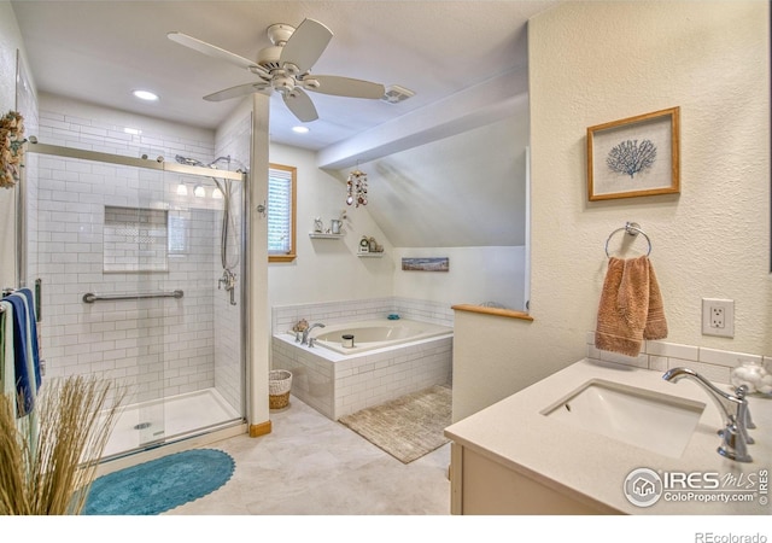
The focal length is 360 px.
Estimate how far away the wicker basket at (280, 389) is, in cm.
312.1
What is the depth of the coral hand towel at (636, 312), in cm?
141.9
